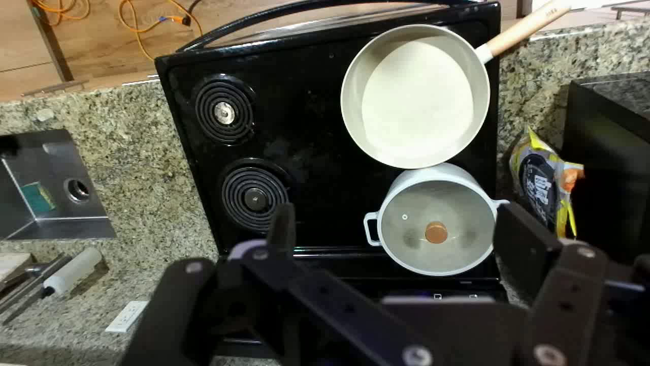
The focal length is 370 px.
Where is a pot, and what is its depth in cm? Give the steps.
Pixel: (434, 216)
Edges: (390, 187), (486, 257)
Apparent size = √((486 − 390)² + (257 − 187)²) = 119 px
Physical size ≈ 25.9 cm
Distance from the camera = focal length × physical size / apparent size = 370 × 25.9 / 119 = 80.5 cm
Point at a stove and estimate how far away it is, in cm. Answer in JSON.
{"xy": [274, 154], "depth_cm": 92.0}
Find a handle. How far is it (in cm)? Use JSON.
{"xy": [371, 216], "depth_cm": 81.9}
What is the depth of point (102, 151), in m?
1.079
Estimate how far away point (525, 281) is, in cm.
13.7
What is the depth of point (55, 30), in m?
1.845
